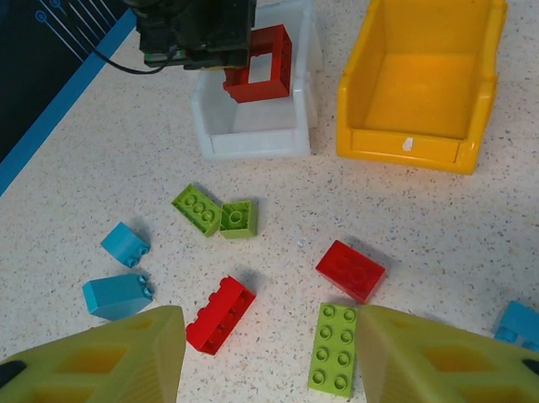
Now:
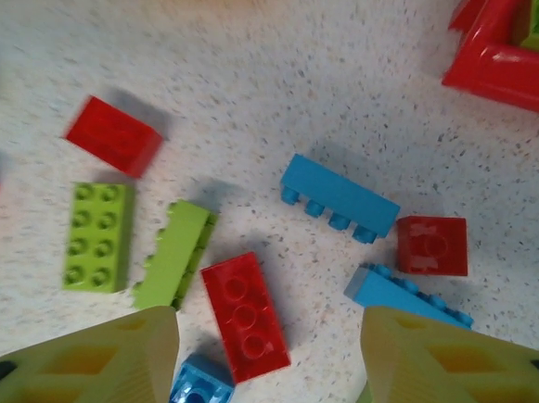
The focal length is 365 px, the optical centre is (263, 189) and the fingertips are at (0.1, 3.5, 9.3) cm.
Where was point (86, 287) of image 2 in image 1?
[328, 389]
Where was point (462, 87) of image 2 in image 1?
out of view
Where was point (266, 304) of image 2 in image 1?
out of view
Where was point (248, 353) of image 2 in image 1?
out of view
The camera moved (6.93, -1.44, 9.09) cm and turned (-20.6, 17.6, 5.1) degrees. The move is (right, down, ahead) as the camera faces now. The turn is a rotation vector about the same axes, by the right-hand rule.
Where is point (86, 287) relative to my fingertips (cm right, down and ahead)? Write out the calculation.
In image 1: (328, 389)
Lens distortion: small
Corrected for the turn = (328, 389) rotated by (20.6, -17.6, -5.1) degrees = (223, 238)
Parallax in x = 223 - 86 = 137 px
Pixels from centre = 223 - 263 = -40 px
Depth = (focal length · move right - pixels from centre · move ahead) / parallax = (365 · 6.93 - (-40) · 9.09) / 137 = (2529.45 - (-363.6)) / 137 = 2893.05 / 137 = 21.1 cm
Right of the camera ≈ -10.4 cm
Down from the camera ≈ 5.8 cm
From the fingertips = (right, down, depth) - fingertips = (-10.4, 5.8, 21.1) - (0.1, 3.5, 9.3) = (-10.5, 2.3, 11.8) cm
Would closing now pinch that exact spot? no
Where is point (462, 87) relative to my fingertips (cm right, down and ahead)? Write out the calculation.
In image 1: out of view, so can't triangulate
Estimated depth ≈ 20.6 cm
Right of the camera ≈ 11.4 cm
Down from the camera ≈ -5.8 cm
From the fingertips = (right, down, depth) - fingertips = (11.4, -5.8, 20.6) - (0.1, 3.5, 9.3) = (11.3, -9.3, 11.3) cm
Would closing now pinch that exact spot? no
